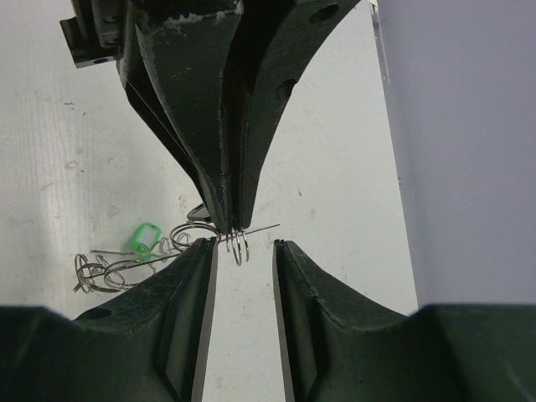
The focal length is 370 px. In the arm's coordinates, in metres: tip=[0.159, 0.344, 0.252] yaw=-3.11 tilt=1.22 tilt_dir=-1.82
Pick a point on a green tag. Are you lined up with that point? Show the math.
Green tag: at (142, 237)
Spot straight below the gripper: (88, 272)
Gap right in the picture ≈ 0.049 m
Gap up in the picture ≈ 0.038 m
Picture right, in the arm's axes = (cos(yaw), sin(yaw)) = (cos(-3.11), sin(-3.11)) = (-1.000, -0.032)
Picture up, in the arm's axes = (-sin(yaw), cos(yaw)) = (0.032, -1.000)
Move = gap right * picture right + gap up * picture up = 0.049 * (-1.000, -0.032) + 0.038 * (0.032, -1.000) = (-0.048, -0.040) m
New position = tip + move = (0.159, 0.344) + (-0.048, -0.040) = (0.111, 0.304) m
Length of the move = sqrt((-0.048)^2 + (-0.040)^2) = 0.062 m
Lined up (within 0.02 m)? 0.062 >= 0.02, so no
